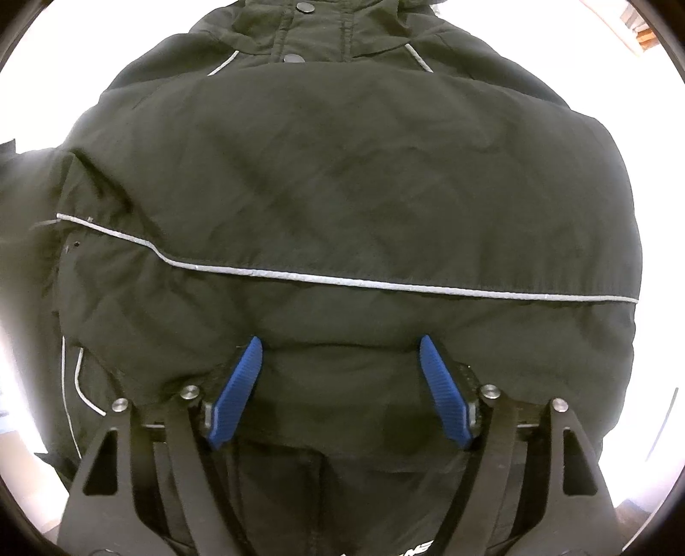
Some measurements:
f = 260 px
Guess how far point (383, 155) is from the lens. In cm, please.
10.8 centimeters
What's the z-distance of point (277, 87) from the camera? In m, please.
0.110 meters
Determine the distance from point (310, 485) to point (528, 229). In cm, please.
16.2 centimeters
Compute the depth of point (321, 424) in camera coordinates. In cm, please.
9.9 centimeters
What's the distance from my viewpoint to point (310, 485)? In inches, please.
3.7 inches
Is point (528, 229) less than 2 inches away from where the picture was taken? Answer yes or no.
no
